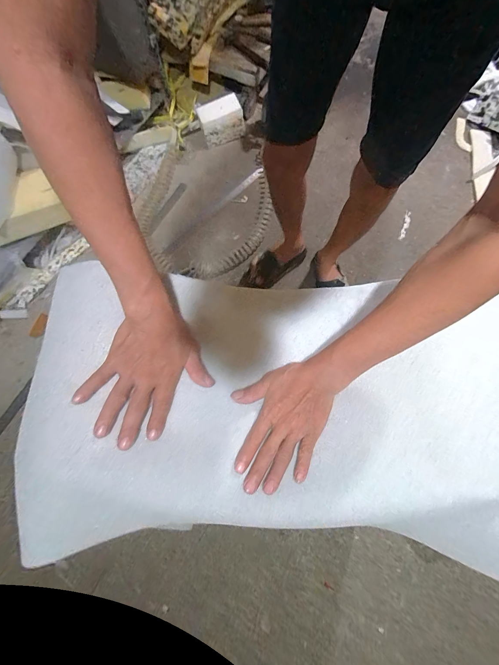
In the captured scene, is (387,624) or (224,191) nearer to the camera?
(387,624)

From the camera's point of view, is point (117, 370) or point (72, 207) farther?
point (117, 370)

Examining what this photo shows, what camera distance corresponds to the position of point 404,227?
107.9 centimetres

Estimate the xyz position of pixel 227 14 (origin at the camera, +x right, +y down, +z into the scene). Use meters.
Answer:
(-0.076, -1.277, 1.149)

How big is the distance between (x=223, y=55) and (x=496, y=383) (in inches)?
60.04

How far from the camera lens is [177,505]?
1.043 ft

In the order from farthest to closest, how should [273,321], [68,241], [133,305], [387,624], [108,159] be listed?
[68,241] > [387,624] > [273,321] > [133,305] > [108,159]

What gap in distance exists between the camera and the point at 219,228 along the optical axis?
3.658ft

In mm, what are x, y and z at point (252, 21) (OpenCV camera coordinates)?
(23, -1304, 1193)

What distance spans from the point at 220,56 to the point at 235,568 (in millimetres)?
1870

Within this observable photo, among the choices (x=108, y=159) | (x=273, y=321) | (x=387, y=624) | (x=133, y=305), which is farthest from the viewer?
(x=387, y=624)

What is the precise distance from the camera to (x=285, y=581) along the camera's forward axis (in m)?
0.77

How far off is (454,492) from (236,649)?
0.90m

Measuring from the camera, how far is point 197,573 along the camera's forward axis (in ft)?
2.62

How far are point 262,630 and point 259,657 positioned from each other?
6.3 centimetres

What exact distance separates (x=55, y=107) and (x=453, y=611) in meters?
1.33

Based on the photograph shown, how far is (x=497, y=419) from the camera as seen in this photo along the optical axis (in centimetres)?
30.3

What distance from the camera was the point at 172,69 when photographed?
118.1 centimetres

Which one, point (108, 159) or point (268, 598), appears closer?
point (108, 159)

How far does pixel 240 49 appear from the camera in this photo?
115.2 cm

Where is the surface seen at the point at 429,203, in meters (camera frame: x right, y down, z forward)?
(0.756, -0.533, 1.101)

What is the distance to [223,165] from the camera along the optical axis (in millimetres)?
1228

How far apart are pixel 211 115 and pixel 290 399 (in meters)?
1.27
